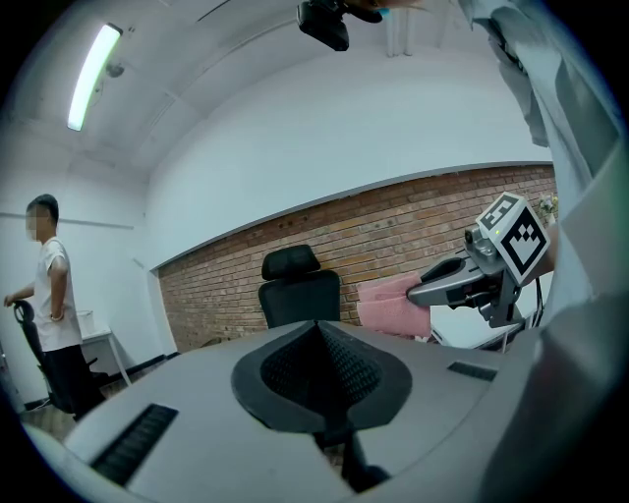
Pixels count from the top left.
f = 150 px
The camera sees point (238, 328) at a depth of 1218 mm.
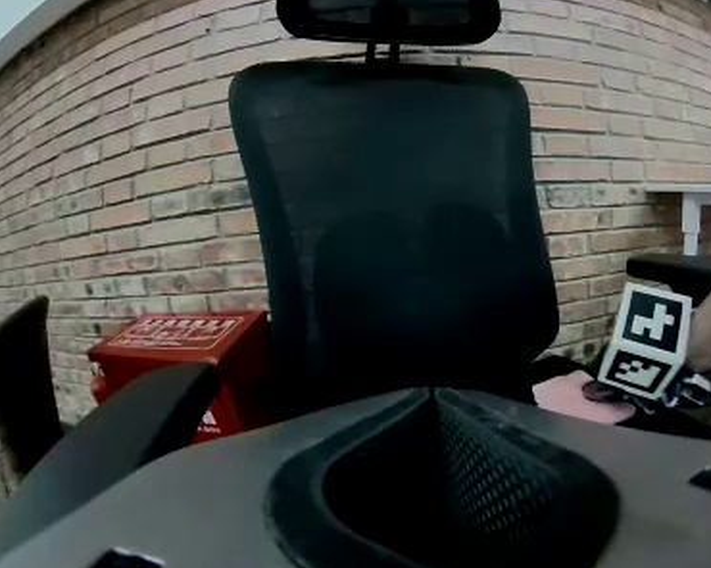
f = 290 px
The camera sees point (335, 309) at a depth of 423 mm.
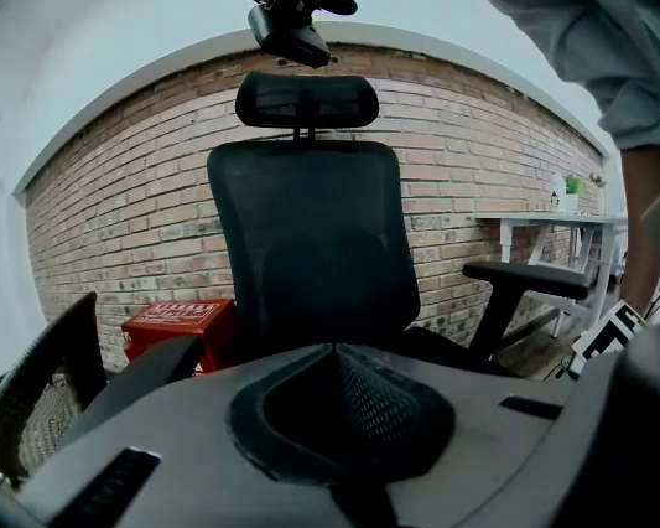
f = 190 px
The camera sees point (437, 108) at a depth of 552 mm.
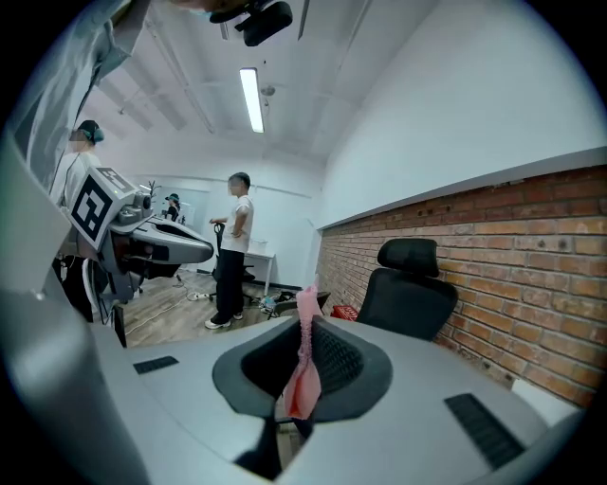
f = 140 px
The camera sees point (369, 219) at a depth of 1421 mm.
